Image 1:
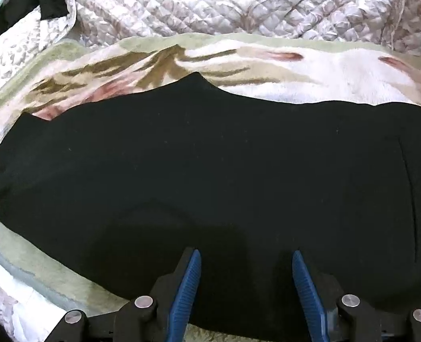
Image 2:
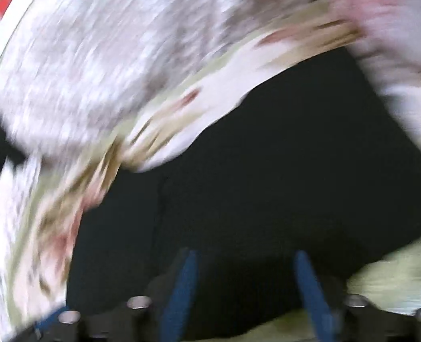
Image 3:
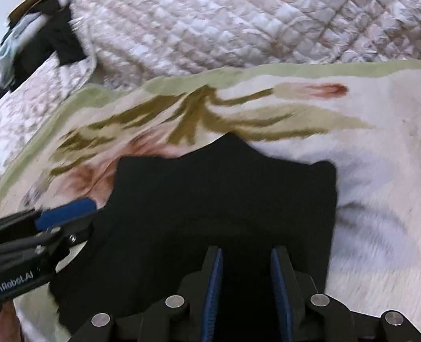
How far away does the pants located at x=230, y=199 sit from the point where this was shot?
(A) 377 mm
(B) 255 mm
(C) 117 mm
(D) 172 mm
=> D
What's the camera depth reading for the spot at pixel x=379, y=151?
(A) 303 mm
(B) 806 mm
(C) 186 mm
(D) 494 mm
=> C
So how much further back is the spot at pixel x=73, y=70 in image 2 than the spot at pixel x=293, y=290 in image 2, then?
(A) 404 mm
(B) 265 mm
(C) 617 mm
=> A
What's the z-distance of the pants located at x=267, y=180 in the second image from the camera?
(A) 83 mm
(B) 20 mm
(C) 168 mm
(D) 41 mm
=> C
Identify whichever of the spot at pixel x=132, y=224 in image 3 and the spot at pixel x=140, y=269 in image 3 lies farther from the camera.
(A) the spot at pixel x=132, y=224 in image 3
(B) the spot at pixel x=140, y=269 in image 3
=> A
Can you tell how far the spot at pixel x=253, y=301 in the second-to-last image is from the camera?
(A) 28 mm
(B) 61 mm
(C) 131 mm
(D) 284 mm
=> C
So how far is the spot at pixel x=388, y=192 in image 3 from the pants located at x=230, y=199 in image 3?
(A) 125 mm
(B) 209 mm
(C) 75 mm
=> A
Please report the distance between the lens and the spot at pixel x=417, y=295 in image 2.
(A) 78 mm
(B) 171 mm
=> A
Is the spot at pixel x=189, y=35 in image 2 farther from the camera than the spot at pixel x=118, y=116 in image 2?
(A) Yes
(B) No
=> B
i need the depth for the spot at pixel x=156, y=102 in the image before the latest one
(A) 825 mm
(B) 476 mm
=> B
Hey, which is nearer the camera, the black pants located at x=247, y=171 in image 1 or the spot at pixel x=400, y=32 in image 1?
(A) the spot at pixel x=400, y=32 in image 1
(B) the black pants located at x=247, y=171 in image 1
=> B
